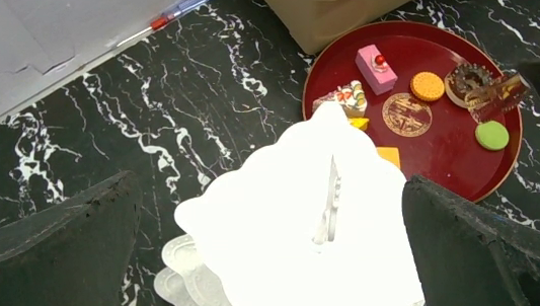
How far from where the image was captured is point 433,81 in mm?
629

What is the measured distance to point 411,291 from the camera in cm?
28.1

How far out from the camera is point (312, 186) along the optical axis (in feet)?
1.028

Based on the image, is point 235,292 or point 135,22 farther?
point 135,22

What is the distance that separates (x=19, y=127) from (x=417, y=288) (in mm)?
582

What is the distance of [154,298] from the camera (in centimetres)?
53.6

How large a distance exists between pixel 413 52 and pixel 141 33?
1.408ft

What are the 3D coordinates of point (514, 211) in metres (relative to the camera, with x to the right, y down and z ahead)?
(0.321, 0.076, 0.571)

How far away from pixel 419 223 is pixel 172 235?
1.544 ft

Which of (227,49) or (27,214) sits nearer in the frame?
(27,214)

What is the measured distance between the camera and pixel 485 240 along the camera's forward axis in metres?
0.091

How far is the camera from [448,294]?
112 millimetres

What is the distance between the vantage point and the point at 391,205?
0.306 m

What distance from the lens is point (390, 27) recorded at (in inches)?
26.15

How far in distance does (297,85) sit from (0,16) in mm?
404

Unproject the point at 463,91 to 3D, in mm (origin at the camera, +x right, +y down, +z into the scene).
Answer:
(274, -87, 608)

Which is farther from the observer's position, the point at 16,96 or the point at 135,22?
the point at 135,22

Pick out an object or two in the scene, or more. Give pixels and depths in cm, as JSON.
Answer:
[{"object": "stand", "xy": [291, 229], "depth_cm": 30.3}, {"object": "red tray", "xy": [453, 155], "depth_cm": 59.7}]
